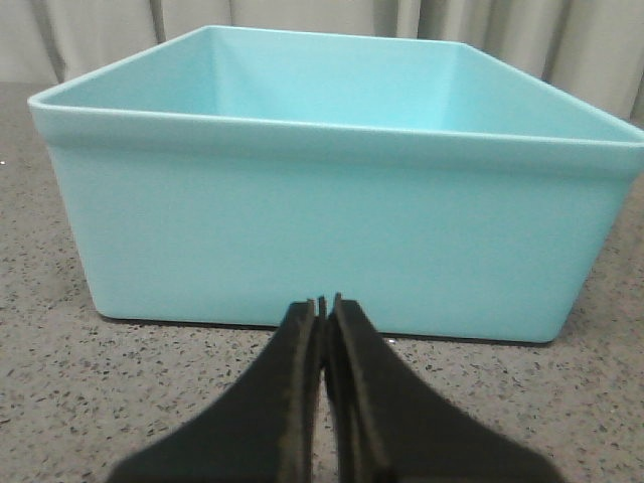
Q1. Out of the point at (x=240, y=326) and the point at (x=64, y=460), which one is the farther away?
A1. point at (x=240, y=326)

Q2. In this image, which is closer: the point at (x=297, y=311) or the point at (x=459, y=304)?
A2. point at (x=297, y=311)

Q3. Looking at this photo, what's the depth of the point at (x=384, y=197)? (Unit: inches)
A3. 7.6

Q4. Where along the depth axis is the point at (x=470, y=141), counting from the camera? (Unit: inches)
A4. 7.1

